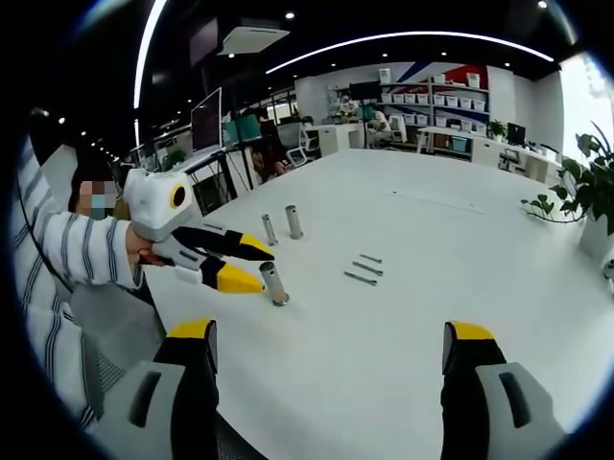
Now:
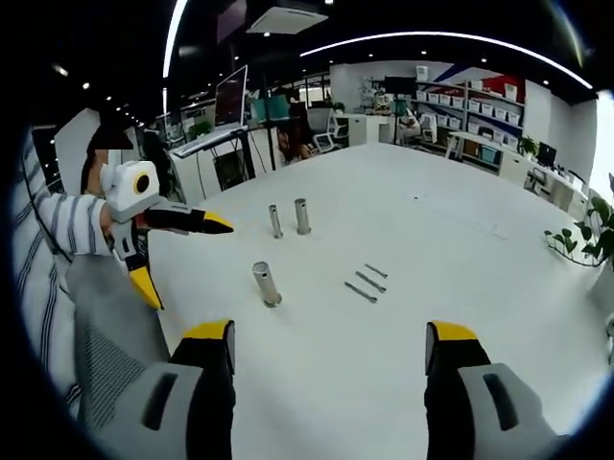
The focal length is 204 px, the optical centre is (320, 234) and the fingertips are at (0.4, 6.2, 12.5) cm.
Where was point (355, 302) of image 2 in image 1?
[356, 288]
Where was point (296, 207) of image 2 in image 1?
[288, 213]
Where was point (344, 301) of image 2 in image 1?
[346, 289]
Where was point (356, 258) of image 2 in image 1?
[350, 250]
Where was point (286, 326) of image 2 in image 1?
[295, 322]
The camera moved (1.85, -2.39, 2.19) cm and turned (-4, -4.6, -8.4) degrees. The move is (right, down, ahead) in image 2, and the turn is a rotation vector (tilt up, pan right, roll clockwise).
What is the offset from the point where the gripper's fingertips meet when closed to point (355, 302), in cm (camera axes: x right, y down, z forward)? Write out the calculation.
In image 1: (356, 288)
Lens distortion: too large to triangulate
Depth by eye ≈ 24.8 cm
Right of the camera ≈ 4.5 cm
Down from the camera ≈ 8.7 cm
From the fingertips = (right, down, depth) - fingertips = (4.5, 8.7, 24.8) - (0.4, 6.2, 12.5) = (4.1, 2.5, 12.3) cm
Between the fingers? no
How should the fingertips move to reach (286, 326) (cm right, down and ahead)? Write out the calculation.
In image 1: (295, 322)
Lens distortion: too large to triangulate
Depth by eye ≈ 22.5 cm
Right of the camera ≈ -4.1 cm
Down from the camera ≈ 11.0 cm
From the fingertips = (right, down, depth) - fingertips = (-4.1, 11.0, 22.5) - (0.4, 6.2, 12.5) = (-4.5, 4.8, 10.0) cm
Between the fingers? no
